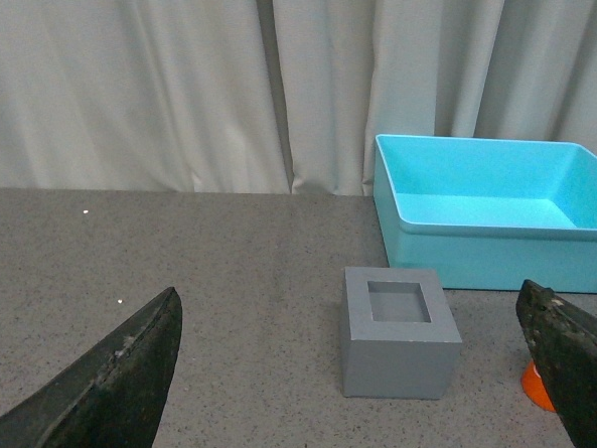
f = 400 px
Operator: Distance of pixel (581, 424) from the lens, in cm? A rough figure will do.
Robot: 8 centimeters
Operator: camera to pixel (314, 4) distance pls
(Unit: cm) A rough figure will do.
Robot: 50 centimeters
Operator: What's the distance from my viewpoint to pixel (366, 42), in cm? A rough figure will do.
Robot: 55 centimeters
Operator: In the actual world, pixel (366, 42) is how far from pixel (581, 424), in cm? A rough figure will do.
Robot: 56 centimeters
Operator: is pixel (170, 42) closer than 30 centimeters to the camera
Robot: no
